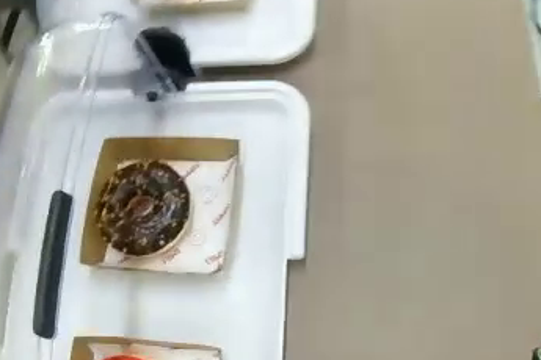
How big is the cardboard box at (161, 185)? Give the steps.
Physical size ~ 12.8 cm
Edge pixels: (154, 271), (166, 139)
Apparent size = sqrt((166 - 154)**2 + (271 - 139)**2) = 133 px
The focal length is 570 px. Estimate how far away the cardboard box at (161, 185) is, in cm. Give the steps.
Depth = focal length * physical size / apparent size = 570 * 12.8 / 133 = 54.9 cm
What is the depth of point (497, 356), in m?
0.478
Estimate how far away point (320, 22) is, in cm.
60.0
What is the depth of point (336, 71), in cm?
57.8
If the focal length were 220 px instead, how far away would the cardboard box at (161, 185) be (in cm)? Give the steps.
Depth = focal length * physical size / apparent size = 220 * 12.8 / 133 = 21.2 cm
